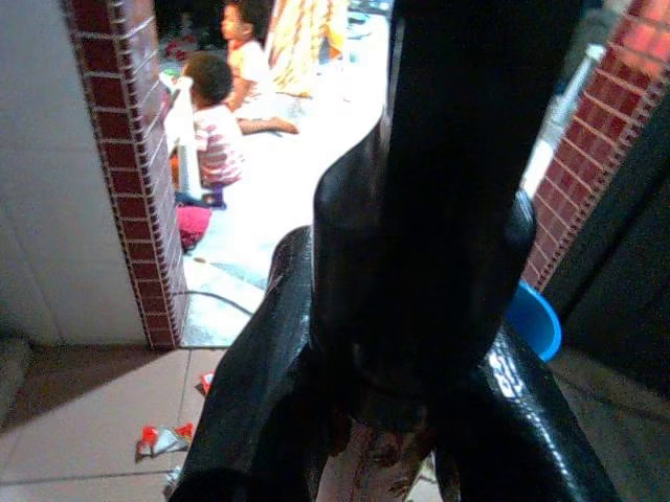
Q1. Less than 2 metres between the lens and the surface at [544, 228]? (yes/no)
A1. yes

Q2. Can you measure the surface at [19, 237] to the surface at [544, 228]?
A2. About 110.0 centimetres apart.

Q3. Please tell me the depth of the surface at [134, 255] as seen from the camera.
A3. That's 80.1 centimetres.

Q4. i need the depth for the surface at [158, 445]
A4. It's roughly 80.3 centimetres from the lens.

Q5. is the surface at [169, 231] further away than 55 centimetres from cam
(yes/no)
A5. yes

